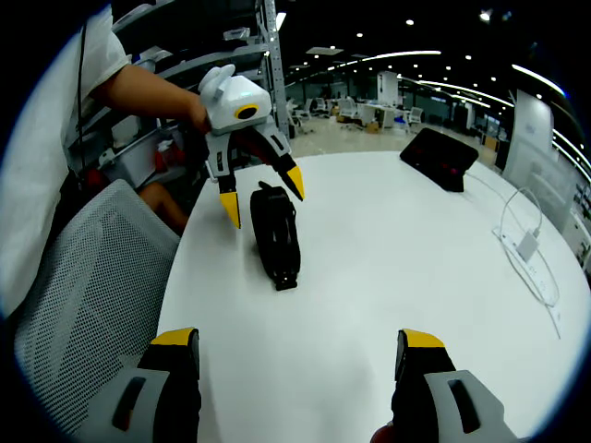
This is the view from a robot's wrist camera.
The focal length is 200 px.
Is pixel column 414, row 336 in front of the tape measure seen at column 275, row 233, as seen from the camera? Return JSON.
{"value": true}
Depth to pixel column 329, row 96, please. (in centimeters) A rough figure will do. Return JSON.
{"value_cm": 438}
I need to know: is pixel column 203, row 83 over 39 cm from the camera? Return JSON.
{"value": false}
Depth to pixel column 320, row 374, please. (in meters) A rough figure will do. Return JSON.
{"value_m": 0.14}
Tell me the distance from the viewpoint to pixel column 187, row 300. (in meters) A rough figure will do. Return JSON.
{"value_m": 0.20}
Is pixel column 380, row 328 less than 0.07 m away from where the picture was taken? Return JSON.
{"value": false}
